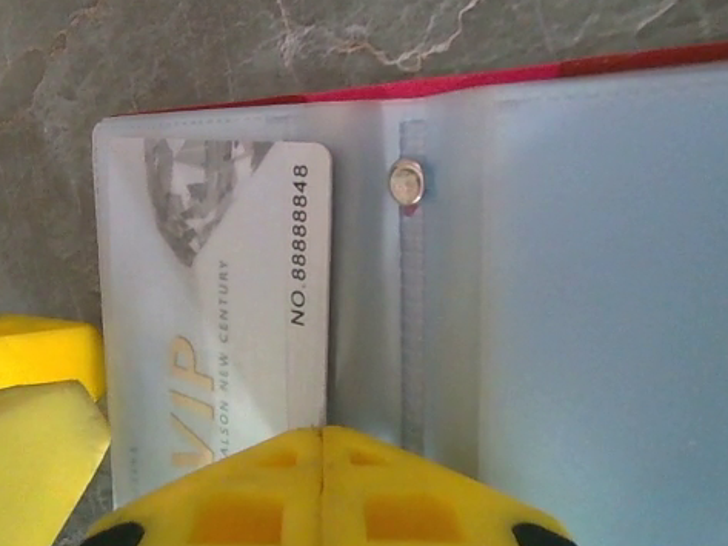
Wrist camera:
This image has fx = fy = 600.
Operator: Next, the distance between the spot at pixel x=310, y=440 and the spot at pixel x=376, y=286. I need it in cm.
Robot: 2.4
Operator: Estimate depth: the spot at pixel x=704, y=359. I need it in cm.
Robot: 6.9
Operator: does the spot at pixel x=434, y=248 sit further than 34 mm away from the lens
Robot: yes
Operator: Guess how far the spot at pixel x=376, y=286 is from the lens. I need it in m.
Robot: 0.090
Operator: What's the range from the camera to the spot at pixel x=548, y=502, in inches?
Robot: 3.1
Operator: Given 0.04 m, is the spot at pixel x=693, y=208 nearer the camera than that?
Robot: no
